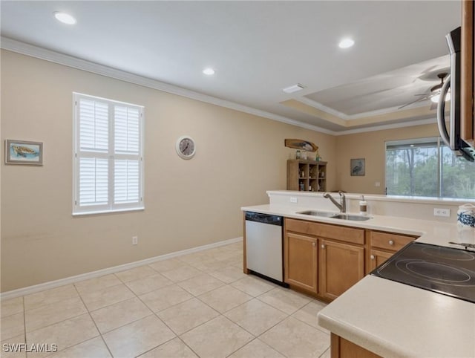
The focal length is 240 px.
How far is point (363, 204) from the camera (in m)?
2.706
